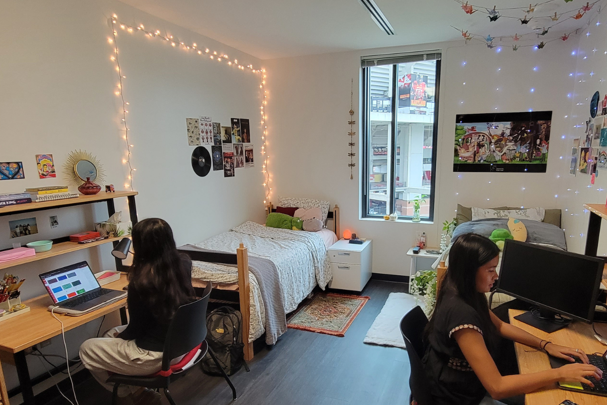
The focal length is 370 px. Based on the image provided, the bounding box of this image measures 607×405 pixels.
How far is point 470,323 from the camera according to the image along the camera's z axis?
4.36 ft

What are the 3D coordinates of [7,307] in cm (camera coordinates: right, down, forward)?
(-162, 59, 216)

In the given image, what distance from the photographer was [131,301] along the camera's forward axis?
1980 millimetres

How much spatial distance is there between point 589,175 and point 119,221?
3595 millimetres

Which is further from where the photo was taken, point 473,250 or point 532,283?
point 532,283

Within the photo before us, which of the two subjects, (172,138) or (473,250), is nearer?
(473,250)

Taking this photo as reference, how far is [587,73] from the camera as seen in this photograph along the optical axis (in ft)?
9.84

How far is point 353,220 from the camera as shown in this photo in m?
4.54

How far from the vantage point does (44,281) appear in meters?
2.25

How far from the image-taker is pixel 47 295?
250cm

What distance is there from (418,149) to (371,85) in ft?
3.05

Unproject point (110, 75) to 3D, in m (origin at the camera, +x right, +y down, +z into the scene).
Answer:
(-1.42, -0.93, 2.96)

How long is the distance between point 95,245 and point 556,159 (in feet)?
13.5

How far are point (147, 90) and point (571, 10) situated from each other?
3472 mm

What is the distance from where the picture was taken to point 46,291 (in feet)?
8.15

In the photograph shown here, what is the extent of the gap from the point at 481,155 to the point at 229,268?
9.26 ft

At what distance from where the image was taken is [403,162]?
4439 millimetres

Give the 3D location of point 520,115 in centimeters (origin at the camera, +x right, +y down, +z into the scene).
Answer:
(221, -87, 368)

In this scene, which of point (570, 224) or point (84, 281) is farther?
point (570, 224)

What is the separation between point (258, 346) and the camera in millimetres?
3051

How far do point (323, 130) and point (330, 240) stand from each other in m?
1.33

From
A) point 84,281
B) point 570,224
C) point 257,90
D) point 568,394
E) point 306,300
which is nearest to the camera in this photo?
point 568,394

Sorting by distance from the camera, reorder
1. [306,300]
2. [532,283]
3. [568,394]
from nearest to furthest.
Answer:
[568,394]
[532,283]
[306,300]
